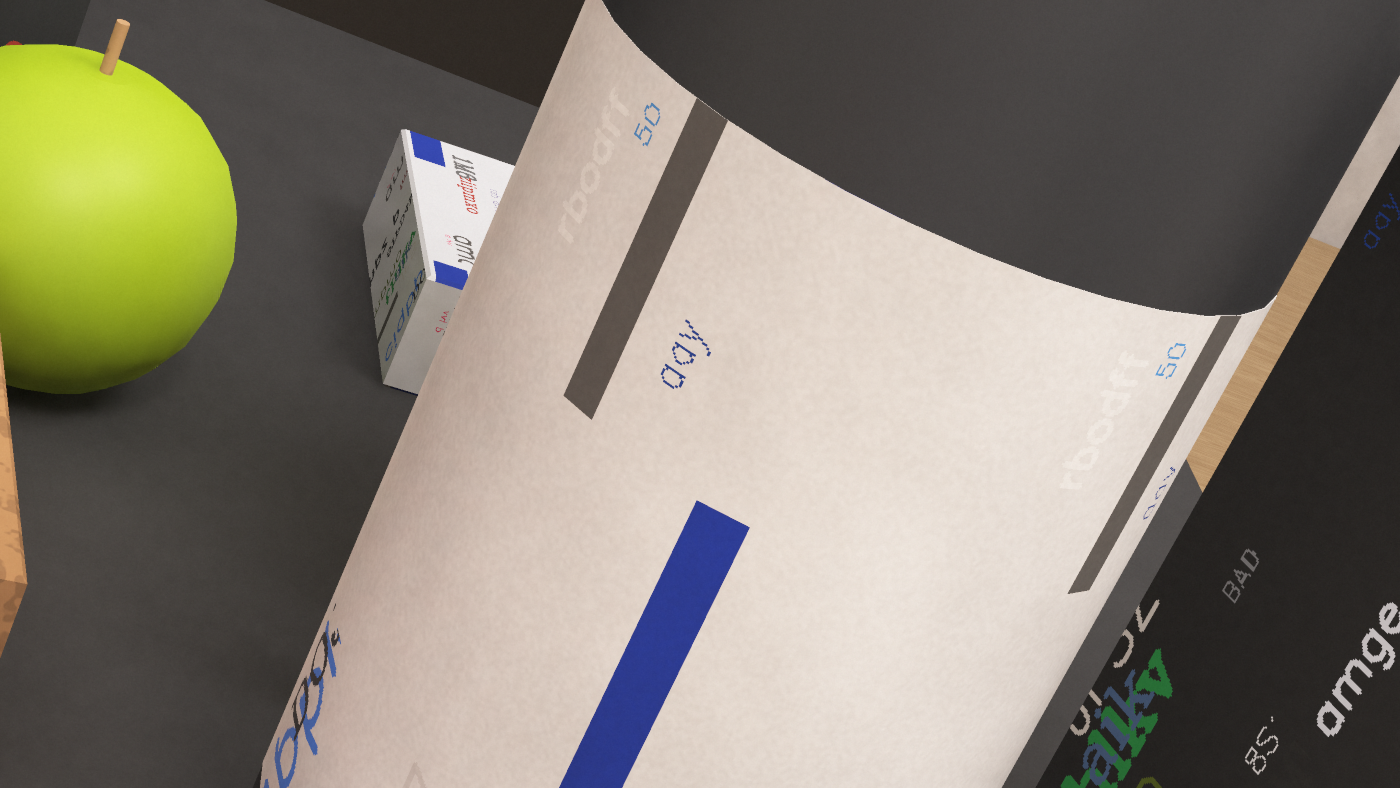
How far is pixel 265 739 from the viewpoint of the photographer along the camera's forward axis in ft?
1.378

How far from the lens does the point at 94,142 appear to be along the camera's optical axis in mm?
456

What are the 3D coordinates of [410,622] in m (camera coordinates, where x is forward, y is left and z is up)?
(0.306, 0.034, -0.027)

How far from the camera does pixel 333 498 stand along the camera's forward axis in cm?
50.0

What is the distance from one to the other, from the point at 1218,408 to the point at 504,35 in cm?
251.2

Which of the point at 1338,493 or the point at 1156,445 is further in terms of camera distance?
the point at 1338,493

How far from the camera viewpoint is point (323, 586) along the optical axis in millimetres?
470

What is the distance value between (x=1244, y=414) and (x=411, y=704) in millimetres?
3089

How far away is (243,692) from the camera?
1.408ft

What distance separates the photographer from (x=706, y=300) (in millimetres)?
276

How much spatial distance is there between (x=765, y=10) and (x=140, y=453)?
0.817 ft

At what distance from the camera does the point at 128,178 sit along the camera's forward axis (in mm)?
458

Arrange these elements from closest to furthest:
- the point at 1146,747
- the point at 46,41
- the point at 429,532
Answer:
the point at 429,532
the point at 1146,747
the point at 46,41

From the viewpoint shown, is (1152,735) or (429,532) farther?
(1152,735)

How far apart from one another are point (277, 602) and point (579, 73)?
19.1cm

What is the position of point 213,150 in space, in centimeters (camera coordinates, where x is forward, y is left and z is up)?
(48.0, 9.0, 4.5)

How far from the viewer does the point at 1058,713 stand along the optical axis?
54.9cm

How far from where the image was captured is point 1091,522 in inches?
11.45

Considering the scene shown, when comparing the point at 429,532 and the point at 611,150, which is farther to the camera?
the point at 429,532

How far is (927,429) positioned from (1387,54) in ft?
0.206

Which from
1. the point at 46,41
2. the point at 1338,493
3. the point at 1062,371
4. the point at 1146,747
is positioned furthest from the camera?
the point at 46,41

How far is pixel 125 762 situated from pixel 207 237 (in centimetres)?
11.1

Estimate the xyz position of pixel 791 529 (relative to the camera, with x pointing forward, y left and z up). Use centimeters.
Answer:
(28.0, -1.0, -1.5)
